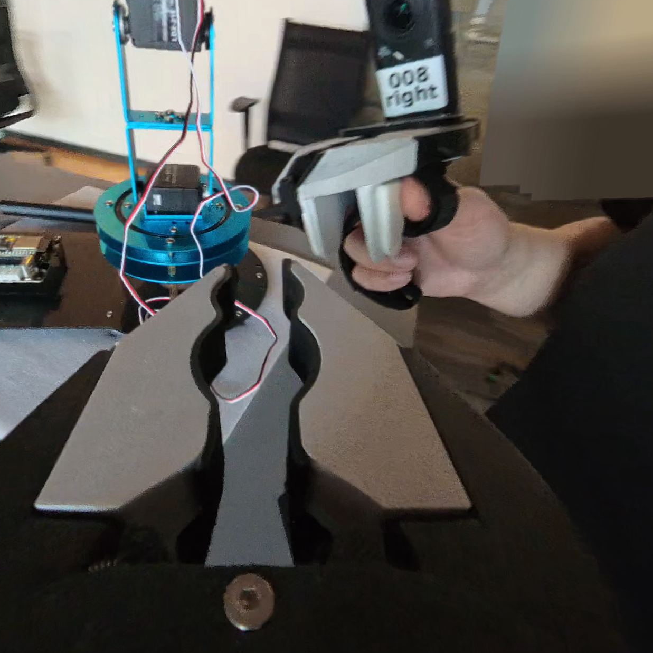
[INFO] front-most of pixel <205, 548>, pixel <465, 254>: Pixel <205, 548>.
[INFO] pixel <198, 75> depth from viewpoint: 222 cm.
[INFO] pixel <356, 351> camera distance: 10 cm.
